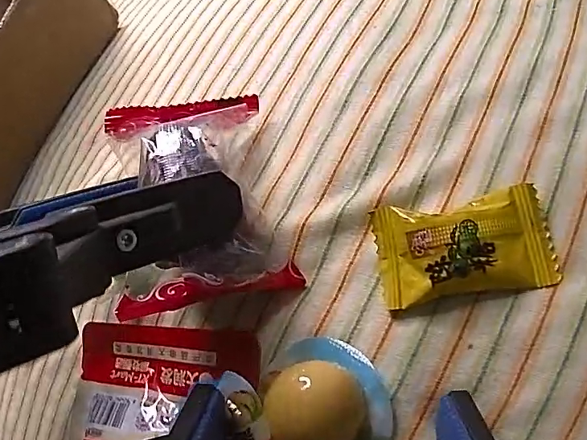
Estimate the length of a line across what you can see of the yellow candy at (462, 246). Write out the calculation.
True size ≈ 4.8 cm
Edges: (379, 262), (550, 230)
Size in the image = √((550 - 379)² + (262 - 230)²) = 174 px
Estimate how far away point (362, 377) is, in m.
0.130
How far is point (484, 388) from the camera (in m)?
0.120
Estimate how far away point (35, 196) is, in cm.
22.0
